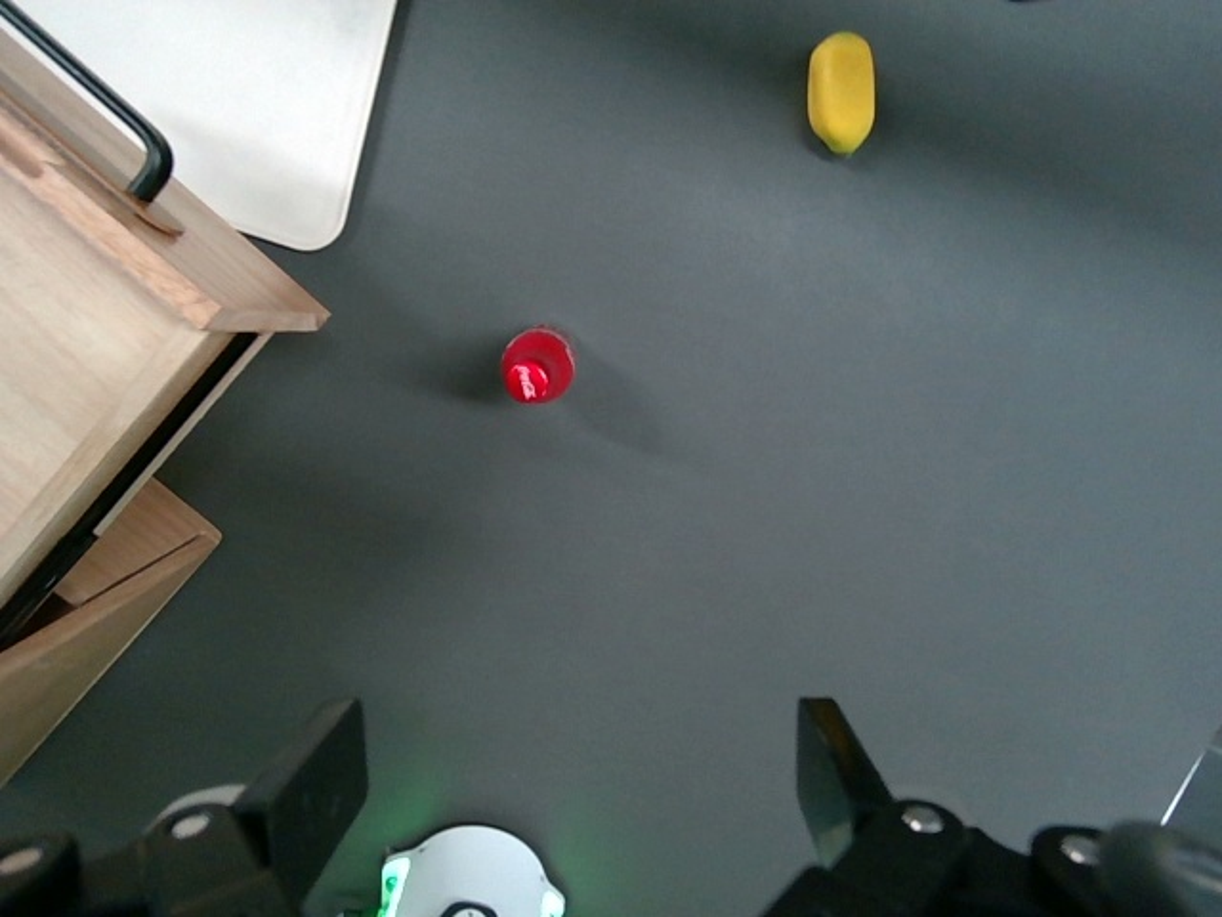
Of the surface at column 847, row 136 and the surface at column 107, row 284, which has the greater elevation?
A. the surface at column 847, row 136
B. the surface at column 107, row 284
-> B
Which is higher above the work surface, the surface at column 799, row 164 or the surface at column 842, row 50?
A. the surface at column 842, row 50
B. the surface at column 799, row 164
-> A
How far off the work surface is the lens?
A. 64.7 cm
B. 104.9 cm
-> A
